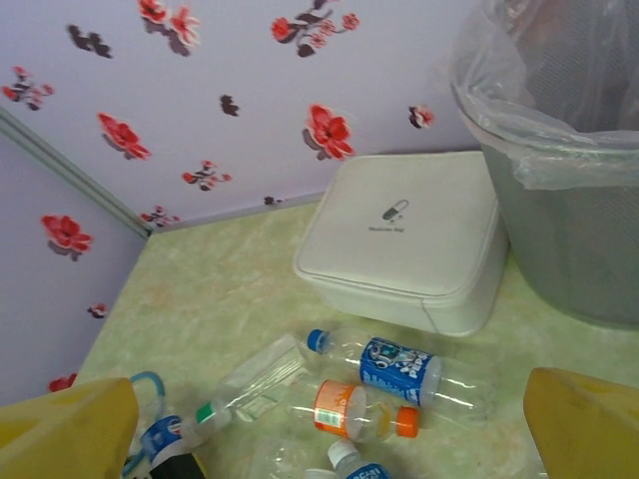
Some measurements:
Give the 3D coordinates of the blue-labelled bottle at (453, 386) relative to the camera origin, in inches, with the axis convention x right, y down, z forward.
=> (5.5, 6.1, 16.2)
